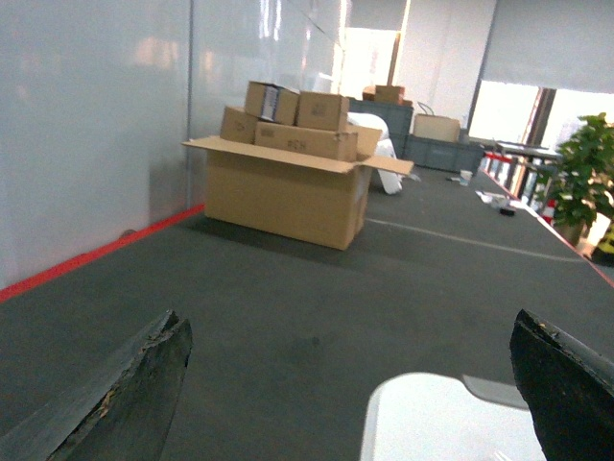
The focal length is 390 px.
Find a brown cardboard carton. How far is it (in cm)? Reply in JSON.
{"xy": [331, 144], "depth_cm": 107.7}
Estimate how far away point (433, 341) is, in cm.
73.8
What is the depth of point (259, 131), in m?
1.146
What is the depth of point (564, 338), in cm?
8.5
